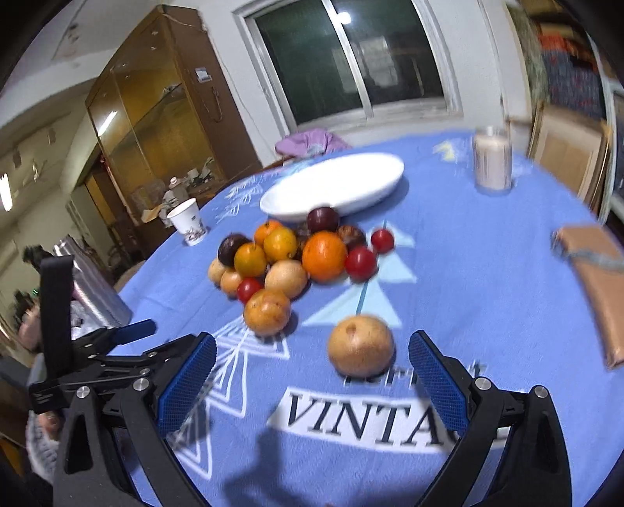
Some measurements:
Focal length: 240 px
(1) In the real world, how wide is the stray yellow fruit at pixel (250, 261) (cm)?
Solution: 3.6 centimetres
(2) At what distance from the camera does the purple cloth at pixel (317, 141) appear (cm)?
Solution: 113.2 centimetres
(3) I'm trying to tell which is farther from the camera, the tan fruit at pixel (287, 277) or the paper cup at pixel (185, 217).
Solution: The paper cup
